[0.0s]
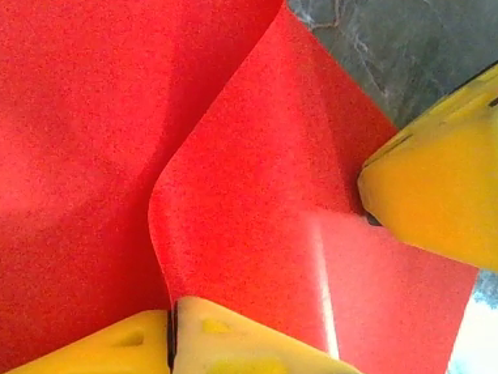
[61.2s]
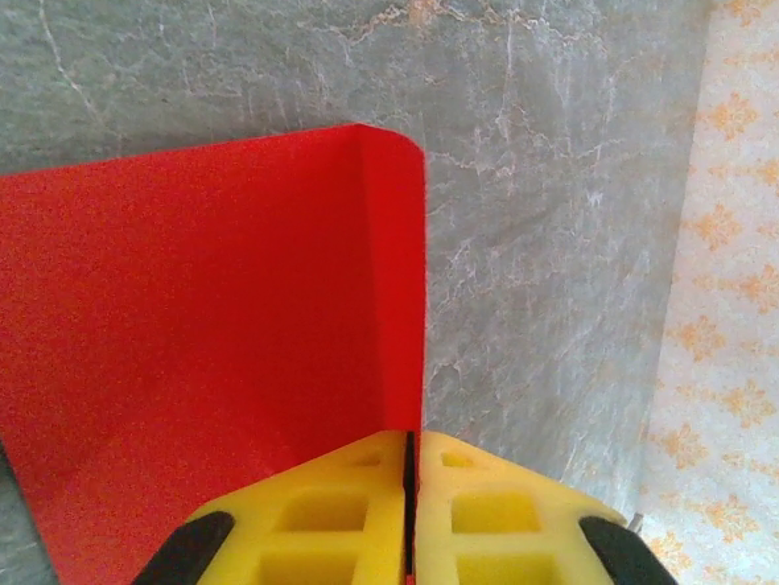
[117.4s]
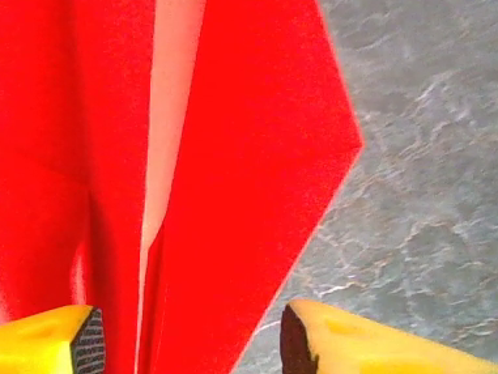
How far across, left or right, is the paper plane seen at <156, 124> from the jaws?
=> left by 7 millimeters
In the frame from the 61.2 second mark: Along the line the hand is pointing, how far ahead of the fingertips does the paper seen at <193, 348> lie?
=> 20 millimeters
